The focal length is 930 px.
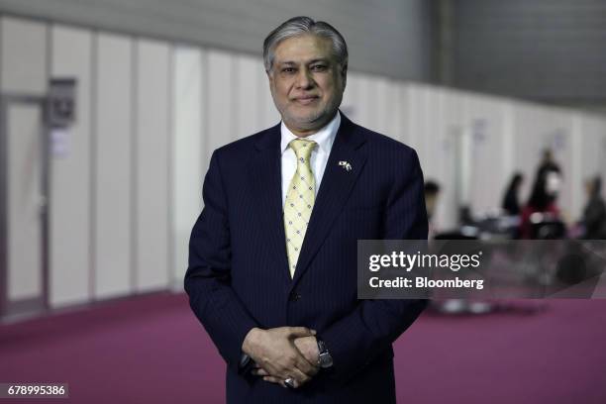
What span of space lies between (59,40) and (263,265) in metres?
8.02

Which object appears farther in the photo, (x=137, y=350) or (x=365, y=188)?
(x=137, y=350)

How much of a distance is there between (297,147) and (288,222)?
177mm

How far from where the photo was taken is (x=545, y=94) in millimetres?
23203

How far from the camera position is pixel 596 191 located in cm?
1216

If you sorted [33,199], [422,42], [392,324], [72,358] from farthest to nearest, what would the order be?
[422,42]
[33,199]
[72,358]
[392,324]

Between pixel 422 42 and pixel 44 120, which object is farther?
pixel 422 42

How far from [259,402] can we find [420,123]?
15.2 metres

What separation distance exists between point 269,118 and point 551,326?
5.45 meters

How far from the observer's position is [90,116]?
32.7 ft

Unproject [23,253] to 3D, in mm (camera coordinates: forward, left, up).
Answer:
(9148, 2759, -513)

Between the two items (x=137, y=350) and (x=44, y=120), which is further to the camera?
(x=44, y=120)

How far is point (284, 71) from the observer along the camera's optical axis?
209 cm

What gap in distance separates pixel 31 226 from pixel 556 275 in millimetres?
5426

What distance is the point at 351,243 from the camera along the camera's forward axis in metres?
2.08

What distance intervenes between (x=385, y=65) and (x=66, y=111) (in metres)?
10.9

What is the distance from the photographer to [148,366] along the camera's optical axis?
6719mm

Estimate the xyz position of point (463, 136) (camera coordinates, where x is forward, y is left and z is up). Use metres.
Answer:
(18.61, -3.23, 1.32)

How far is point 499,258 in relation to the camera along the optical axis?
12180 millimetres

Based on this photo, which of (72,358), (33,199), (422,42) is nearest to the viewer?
(72,358)

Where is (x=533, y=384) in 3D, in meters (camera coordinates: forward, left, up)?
(6.05, -1.50, -1.19)

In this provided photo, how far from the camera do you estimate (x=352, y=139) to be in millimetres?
2174

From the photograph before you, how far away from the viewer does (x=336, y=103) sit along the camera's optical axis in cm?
211
